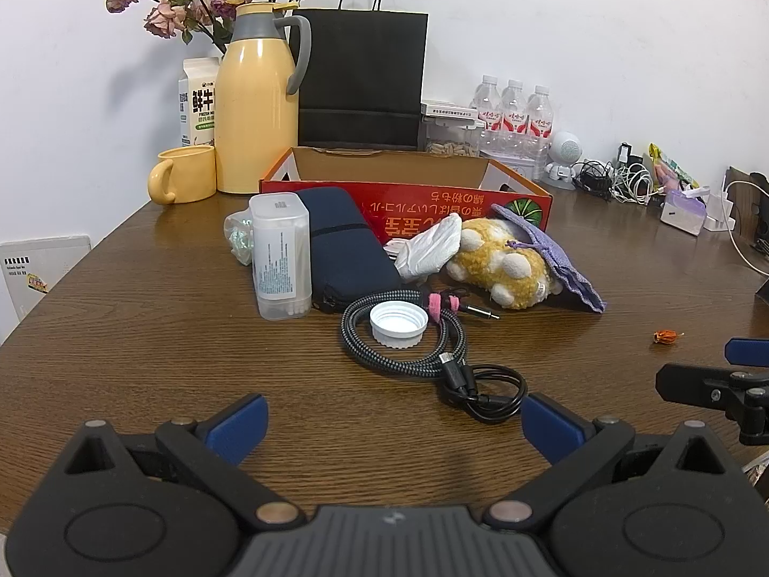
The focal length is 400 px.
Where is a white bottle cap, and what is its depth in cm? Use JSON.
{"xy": [399, 323], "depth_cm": 27.9}
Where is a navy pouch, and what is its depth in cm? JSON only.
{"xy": [351, 267], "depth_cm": 31.8}
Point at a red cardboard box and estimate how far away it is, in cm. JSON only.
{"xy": [402, 193], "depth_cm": 40.9}
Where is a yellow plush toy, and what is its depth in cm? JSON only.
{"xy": [518, 280], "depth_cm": 31.4}
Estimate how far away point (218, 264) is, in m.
0.371
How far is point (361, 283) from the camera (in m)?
0.311
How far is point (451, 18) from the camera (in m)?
0.698
